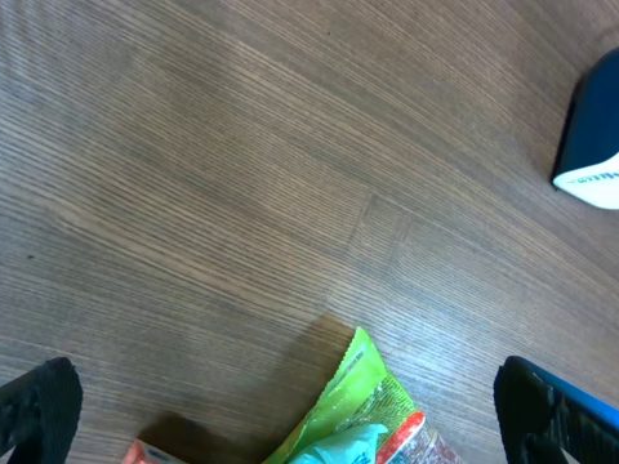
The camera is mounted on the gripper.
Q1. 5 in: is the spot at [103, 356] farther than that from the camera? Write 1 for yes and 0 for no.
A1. 1

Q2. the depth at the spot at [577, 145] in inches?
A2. ~13.2 in

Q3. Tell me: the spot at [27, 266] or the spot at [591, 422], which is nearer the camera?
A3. the spot at [591, 422]

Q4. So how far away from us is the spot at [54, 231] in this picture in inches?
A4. ~7.9 in

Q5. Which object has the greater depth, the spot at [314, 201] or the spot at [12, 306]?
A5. the spot at [314, 201]

